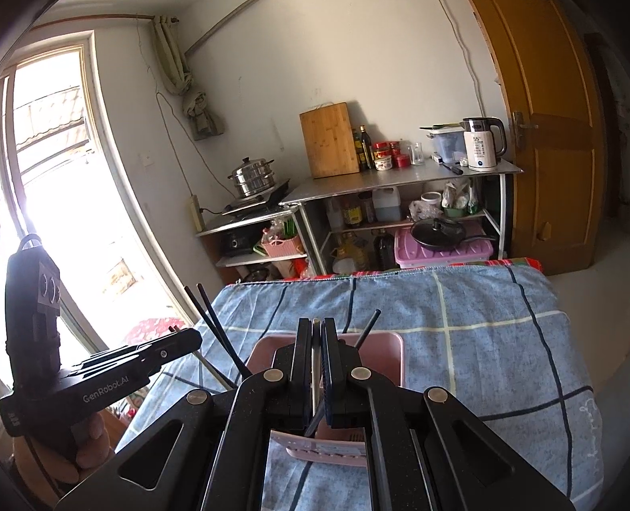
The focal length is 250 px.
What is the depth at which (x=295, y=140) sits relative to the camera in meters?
1.473

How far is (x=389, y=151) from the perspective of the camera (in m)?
1.289

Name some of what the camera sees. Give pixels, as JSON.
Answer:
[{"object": "thin pale chopstick", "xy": [315, 356]}]

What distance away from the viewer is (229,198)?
5.724 ft

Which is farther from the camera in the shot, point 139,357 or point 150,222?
point 150,222

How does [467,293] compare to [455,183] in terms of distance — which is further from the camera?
[455,183]

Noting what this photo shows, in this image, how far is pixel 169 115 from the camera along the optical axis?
47.42 inches

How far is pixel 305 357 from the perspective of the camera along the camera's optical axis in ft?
0.291

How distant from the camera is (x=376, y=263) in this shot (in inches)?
64.98

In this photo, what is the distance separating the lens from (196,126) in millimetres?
1432

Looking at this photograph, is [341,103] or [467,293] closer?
[467,293]

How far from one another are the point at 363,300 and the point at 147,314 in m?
2.642

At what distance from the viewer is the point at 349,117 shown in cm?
130.4

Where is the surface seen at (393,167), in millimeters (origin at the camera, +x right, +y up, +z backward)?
(441, 498, -1276)

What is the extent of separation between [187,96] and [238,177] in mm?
809

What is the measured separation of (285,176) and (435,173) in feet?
3.256

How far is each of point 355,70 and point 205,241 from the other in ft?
4.736

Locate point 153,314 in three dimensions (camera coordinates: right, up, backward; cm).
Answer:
(-170.1, -60.9, -213.0)
